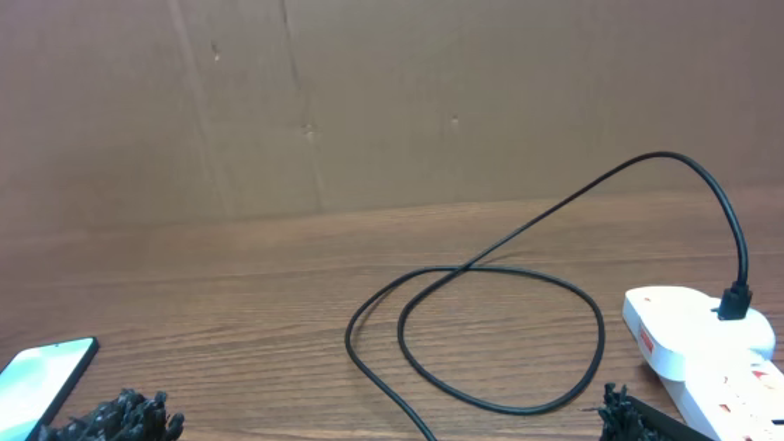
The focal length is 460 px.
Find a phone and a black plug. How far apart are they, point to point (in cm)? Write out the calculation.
Phone: pixel (17, 406), depth ≈ 36.5 cm
Black plug: pixel (738, 295), depth ≈ 27.1 cm
Difference across the image ≈ 51.9 cm
Depth difference = 36.5 - 27.1 = 9.4 cm
Straight-line distance = sqrt(difference across the image^2 + depth difference^2) = sqrt(51.9^2 + 9.4^2) = 52.7 cm
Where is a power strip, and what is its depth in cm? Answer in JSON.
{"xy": [742, 405], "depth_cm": 26.4}
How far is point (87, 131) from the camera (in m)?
0.641
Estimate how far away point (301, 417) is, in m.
0.330
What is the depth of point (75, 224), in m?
0.714
